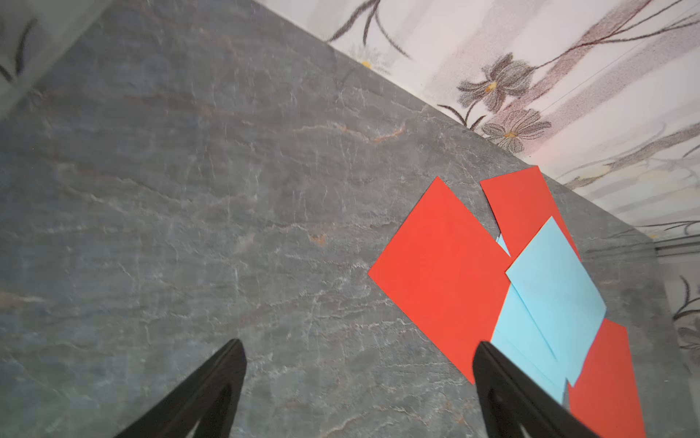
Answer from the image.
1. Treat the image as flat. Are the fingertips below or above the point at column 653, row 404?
above
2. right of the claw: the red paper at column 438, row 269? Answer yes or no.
yes
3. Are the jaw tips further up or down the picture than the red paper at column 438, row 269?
down
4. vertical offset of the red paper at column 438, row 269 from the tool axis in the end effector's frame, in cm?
12.6 centimetres down
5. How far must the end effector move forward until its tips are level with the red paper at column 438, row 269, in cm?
20.8 centimetres
